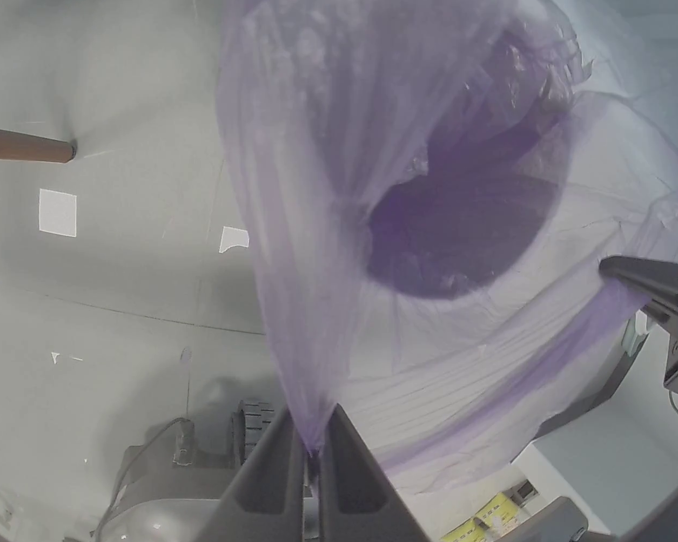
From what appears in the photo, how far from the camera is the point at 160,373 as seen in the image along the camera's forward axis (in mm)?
390

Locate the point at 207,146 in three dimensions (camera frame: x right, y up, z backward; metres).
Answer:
(-0.159, 0.155, -0.303)

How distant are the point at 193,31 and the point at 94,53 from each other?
132mm

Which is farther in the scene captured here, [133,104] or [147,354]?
[147,354]

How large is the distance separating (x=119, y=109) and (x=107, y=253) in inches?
7.51

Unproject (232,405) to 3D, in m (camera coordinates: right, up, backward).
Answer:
(-0.188, -0.246, -0.458)

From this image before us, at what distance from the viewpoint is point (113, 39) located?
0.21 m

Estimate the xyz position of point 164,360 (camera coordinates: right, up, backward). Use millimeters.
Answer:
(-273, -147, -384)

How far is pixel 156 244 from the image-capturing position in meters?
0.32

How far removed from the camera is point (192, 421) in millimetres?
445

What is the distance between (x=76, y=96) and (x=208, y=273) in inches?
11.82

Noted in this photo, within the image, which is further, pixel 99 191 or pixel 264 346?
pixel 264 346

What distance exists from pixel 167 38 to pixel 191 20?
37 mm

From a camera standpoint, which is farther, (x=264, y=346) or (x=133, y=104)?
(x=264, y=346)

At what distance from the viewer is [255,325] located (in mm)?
413

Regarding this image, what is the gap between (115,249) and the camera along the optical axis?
30.4cm

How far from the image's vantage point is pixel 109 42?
207 mm

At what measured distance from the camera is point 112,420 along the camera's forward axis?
1.284ft

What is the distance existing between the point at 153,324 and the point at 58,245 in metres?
0.18

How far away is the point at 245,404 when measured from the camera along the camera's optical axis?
44.7 cm

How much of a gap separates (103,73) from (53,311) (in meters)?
0.35
